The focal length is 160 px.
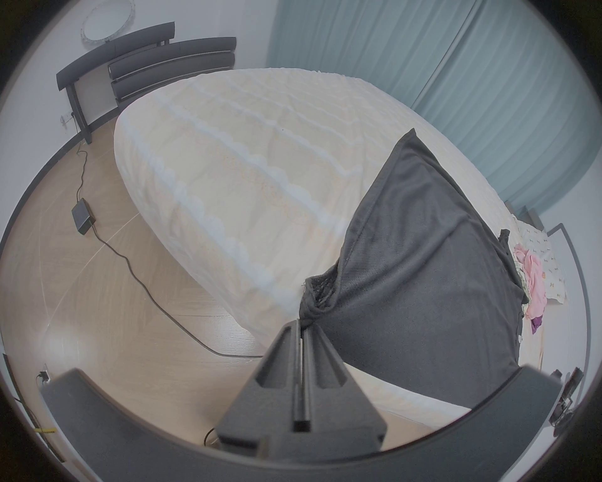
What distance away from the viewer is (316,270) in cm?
12.1

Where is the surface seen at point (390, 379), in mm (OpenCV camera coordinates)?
(80, 122, 104)

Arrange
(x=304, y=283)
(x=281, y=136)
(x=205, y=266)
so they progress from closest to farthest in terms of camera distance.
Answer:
(x=304, y=283)
(x=205, y=266)
(x=281, y=136)

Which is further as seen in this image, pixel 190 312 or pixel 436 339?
pixel 190 312

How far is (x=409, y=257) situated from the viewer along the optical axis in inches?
5.67

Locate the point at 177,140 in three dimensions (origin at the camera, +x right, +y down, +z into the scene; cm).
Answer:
(-14.6, -12.0, 14.7)

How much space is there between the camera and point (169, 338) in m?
0.367

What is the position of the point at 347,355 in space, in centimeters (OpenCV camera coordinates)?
(3.7, 9.0, 10.9)

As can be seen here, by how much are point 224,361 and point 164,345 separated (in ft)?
0.656

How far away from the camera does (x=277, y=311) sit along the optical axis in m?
0.118

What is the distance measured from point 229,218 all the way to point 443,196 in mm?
318

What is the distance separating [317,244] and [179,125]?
237mm

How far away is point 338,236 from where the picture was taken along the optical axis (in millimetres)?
136

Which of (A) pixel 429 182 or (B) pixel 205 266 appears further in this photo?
(A) pixel 429 182

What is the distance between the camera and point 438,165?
25.7 centimetres

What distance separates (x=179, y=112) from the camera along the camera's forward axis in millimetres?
171

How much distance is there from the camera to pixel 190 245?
140 millimetres

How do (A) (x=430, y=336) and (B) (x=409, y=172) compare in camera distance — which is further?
(B) (x=409, y=172)

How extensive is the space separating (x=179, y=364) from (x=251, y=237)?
541mm

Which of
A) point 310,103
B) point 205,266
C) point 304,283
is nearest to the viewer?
point 304,283

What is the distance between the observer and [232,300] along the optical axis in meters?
0.144

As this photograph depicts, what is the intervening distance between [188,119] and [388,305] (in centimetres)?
32.3

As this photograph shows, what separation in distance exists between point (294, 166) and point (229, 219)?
88 mm
